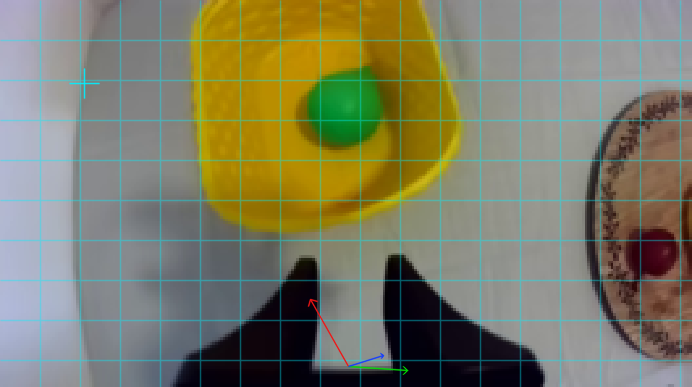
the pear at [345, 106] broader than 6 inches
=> No
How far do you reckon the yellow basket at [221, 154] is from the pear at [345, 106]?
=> Approximately 4.4 inches
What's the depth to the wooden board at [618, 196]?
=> Approximately 13.6 inches
